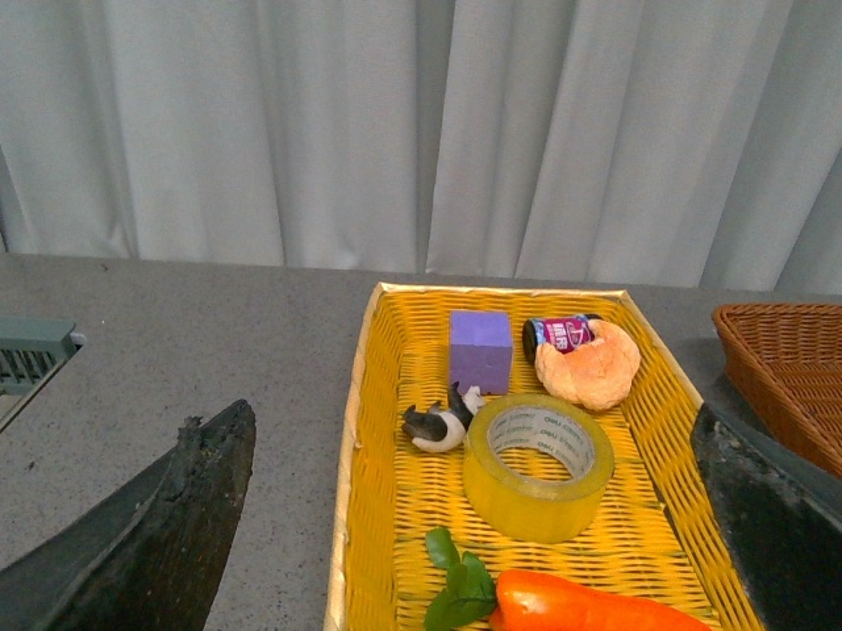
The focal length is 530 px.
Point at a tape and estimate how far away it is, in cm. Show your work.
Location: (530, 509)
Opposite edges: (465, 440), (602, 496)
Apparent size = sqrt((602 - 465)^2 + (496 - 440)^2) = 148 px
Physical size ≈ 10.2 cm
Depth = focal length * physical size / apparent size = 530 * 10.2 / 148 = 36.5 cm
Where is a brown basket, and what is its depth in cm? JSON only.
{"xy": [782, 347], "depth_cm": 57.3}
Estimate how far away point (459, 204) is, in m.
0.658
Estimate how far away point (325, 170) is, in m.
0.666
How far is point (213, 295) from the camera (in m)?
0.659
